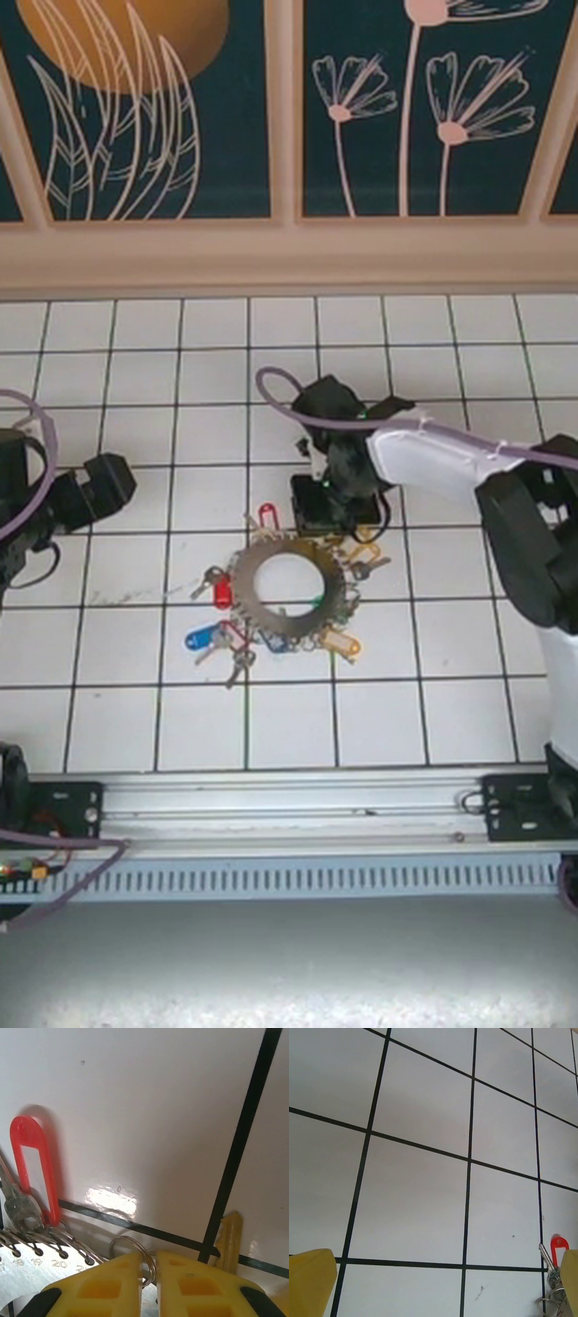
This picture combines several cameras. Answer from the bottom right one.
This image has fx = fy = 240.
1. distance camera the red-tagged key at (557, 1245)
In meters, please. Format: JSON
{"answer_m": 0.263}
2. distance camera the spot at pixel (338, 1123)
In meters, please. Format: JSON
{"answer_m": 0.189}
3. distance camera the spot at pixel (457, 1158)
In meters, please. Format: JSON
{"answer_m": 0.231}
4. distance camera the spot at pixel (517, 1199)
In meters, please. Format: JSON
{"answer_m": 0.253}
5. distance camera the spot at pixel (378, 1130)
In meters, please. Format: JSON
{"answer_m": 0.203}
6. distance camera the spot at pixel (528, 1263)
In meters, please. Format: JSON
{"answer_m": 0.240}
